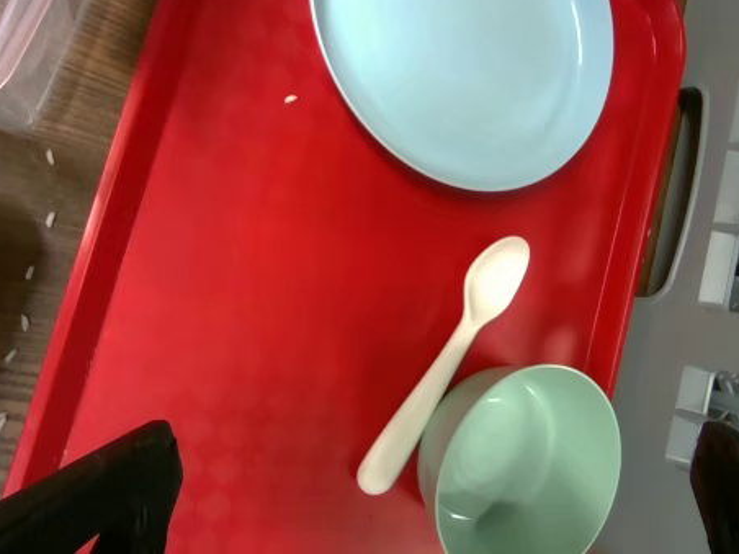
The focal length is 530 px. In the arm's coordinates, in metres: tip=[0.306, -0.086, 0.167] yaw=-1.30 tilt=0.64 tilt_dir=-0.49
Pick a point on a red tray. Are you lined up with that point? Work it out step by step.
Red tray: pixel (260, 314)
Where the gripper would land if lowered vertically: (268, 328)
Gap right in the picture ≈ -0.003 m
Gap up in the picture ≈ 0.006 m
Picture right, in the arm's axes = (cos(yaw), sin(yaw)) = (cos(-1.30), sin(-1.30)) = (0.267, -0.964)
Picture up, in the arm's axes = (-sin(yaw), cos(yaw)) = (0.964, 0.267)
Move = gap right × picture right + gap up × picture up = -0.003 × (0.267, -0.964) + 0.006 × (0.964, 0.267) = (0.005, 0.004) m
Target = tip + move = (0.306, -0.086) + (0.005, 0.004) = (0.311, -0.082) m
Distance to move = √(0.005² + 0.004²) = 0.006 m
Lined up (within 0.02 m)? 0.006 < 0.02, so yes
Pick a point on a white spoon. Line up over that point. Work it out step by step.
White spoon: pixel (499, 265)
Where the gripper would land if lowered vertically: (268, 328)
Gap right in the picture ≈ 0.124 m
Gap up in the picture ≈ 0.031 m
Picture right, in the arm's axes = (cos(yaw), sin(yaw)) = (cos(-1.30), sin(-1.30)) = (0.267, -0.964)
Picture up, in the arm's axes = (-sin(yaw), cos(yaw)) = (0.964, 0.267)
Move = gap right × picture right + gap up × picture up = 0.124 × (0.267, -0.964) + 0.031 × (0.964, 0.267) = (0.063, -0.111) m
Target = tip + move = (0.306, -0.086) + (0.063, -0.111) = (0.369, -0.197) m
Distance to move = √(0.063² + (-0.111)²) = 0.128 m
Lined up already (within 0.02 m)? 0.128 ≥ 0.02, so no
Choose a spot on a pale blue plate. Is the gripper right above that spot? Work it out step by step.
Pale blue plate: pixel (466, 46)
Where the gripper would land if lowered vertically: (268, 328)
Gap right in the picture ≈ 0.103 m
Gap up in the picture ≈ 0.152 m
Picture right, in the arm's axes = (cos(yaw), sin(yaw)) = (cos(-1.30), sin(-1.30)) = (0.267, -0.964)
Picture up, in the arm's axes = (-sin(yaw), cos(yaw)) = (0.964, 0.267)
Move = gap right × picture right + gap up × picture up = 0.103 × (0.267, -0.964) + 0.152 × (0.964, 0.267) = (0.174, -0.059) m
Target = tip + move = (0.306, -0.086) + (0.174, -0.059) = (0.480, -0.145) m
Distance to move = √(0.174² + (-0.059)²) = 0.184 m
Lined up (within 0.02 m)? 0.184 ≥ 0.02, so no
